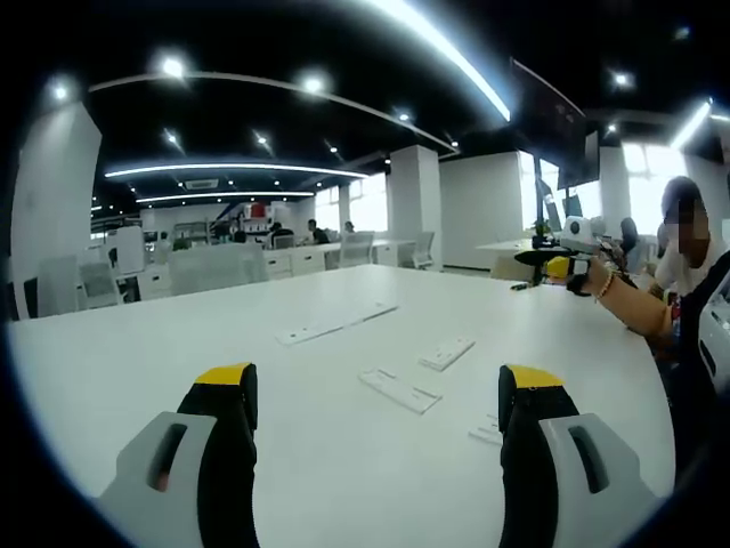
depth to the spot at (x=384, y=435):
0.2 meters
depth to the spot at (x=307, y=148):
4.5 meters
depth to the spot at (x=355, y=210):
6.2 meters
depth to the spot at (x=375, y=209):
5.9 meters
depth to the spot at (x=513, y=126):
0.7 meters
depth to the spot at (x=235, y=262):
1.0 meters
